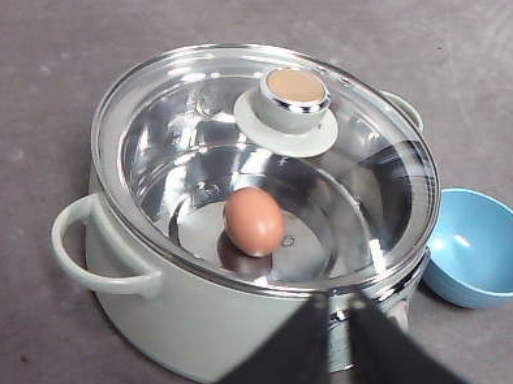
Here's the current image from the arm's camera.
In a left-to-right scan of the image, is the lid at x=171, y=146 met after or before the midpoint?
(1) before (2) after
1
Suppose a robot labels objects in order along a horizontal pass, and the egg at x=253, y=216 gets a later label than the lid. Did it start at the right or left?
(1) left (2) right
1
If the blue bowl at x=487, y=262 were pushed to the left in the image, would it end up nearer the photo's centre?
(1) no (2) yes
2
